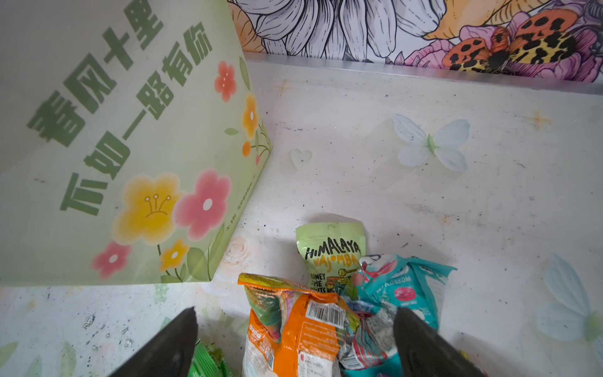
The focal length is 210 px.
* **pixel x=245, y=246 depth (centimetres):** 29.1
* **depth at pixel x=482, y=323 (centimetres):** 23.0
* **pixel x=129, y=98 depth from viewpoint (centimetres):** 12.3
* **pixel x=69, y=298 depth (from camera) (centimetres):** 30.2
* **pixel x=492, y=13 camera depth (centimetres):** 28.1
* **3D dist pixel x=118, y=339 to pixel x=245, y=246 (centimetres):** 19.8
